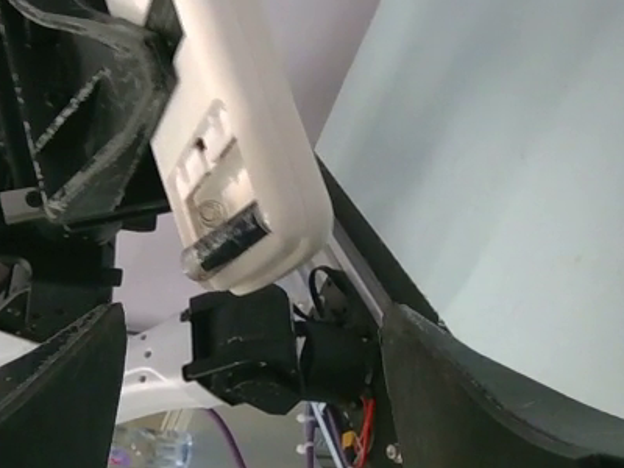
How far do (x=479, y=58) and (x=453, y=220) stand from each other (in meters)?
0.12

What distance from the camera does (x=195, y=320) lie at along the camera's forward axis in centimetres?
44.3

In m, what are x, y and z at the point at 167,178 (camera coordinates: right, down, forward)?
(-0.037, -0.014, 0.155)

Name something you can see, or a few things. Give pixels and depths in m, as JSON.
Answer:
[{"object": "remote", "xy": [206, 74], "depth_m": 0.125}, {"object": "dark battery", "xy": [233, 239], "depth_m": 0.132}]

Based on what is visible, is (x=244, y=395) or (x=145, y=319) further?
(x=145, y=319)

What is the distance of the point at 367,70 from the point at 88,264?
15.39 inches

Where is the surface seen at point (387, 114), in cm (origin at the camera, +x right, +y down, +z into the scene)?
(6.8, -10.9, 56.9)

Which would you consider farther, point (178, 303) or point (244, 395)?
point (178, 303)

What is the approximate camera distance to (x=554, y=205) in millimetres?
380

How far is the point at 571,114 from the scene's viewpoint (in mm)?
384

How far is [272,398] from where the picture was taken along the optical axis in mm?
427

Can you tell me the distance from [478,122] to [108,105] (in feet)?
1.14

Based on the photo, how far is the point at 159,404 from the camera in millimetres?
438

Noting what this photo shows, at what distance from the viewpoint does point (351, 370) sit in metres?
0.47

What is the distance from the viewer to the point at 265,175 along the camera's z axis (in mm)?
120

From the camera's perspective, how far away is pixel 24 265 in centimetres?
30.5

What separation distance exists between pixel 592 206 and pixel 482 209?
8.5cm

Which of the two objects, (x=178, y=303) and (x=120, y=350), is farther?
(x=178, y=303)
